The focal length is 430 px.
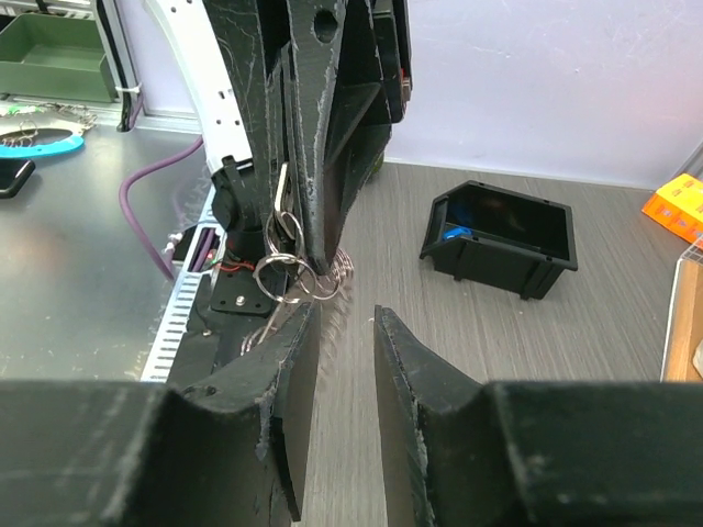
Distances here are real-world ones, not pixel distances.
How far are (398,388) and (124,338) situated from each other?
1.507 feet

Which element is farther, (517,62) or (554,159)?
(554,159)

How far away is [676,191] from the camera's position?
687 millimetres

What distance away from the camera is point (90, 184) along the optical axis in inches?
23.82

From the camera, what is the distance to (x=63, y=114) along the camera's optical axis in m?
0.698

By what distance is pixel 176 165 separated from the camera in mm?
657

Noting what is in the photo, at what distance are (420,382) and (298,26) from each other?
0.116m

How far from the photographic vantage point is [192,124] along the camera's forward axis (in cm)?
72.8

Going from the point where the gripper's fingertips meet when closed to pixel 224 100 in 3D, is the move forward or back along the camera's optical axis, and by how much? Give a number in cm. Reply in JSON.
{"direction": "forward", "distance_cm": 27.5}

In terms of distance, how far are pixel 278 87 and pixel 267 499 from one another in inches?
4.83

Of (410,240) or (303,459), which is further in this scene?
(410,240)

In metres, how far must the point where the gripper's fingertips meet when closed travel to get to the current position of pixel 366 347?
0.344

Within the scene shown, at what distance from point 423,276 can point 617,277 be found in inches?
11.24

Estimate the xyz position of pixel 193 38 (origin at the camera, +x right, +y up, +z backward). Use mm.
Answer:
(-153, 215, -409)

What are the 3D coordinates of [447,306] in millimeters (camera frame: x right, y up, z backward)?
(118, -55, -536)

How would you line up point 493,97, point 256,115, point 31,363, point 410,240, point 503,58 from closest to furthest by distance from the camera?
1. point 256,115
2. point 31,363
3. point 410,240
4. point 503,58
5. point 493,97

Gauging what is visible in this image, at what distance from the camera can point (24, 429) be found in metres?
0.032

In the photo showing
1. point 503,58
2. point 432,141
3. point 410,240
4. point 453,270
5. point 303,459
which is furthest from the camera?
point 432,141

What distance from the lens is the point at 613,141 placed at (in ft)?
2.511

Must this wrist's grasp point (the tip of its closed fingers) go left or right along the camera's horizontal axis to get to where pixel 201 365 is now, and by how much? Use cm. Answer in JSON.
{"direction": "left", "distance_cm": 15.4}

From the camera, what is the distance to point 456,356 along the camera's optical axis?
1.608 ft

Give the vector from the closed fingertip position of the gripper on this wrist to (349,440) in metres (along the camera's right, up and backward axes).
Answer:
(0.000, -0.154, -0.265)

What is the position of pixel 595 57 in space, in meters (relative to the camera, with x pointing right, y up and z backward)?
(0.376, 0.318, -0.658)

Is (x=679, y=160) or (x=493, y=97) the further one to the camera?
(x=679, y=160)

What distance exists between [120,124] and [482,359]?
2.163 feet

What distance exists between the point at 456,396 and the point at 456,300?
48.8 cm

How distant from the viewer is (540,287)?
0.535m
